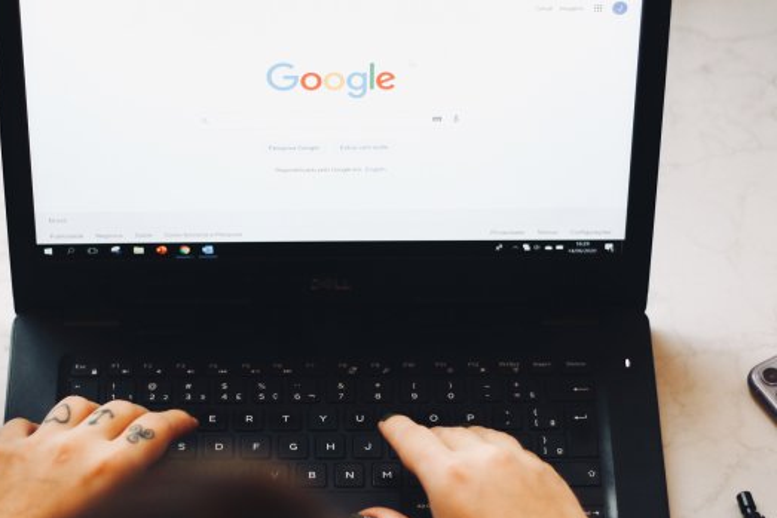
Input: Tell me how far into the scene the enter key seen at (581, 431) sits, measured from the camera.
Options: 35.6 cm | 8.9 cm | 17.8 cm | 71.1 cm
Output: 71.1 cm
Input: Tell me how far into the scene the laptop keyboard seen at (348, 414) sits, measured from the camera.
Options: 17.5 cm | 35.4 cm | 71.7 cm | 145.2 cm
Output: 71.7 cm
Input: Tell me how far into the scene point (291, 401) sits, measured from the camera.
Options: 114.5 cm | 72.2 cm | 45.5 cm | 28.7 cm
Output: 72.2 cm
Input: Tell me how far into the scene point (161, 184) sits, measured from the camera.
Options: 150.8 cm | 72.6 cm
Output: 72.6 cm
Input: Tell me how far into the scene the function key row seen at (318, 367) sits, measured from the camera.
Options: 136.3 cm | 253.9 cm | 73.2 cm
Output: 73.2 cm
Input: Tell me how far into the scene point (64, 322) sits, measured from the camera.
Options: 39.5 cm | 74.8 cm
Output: 74.8 cm
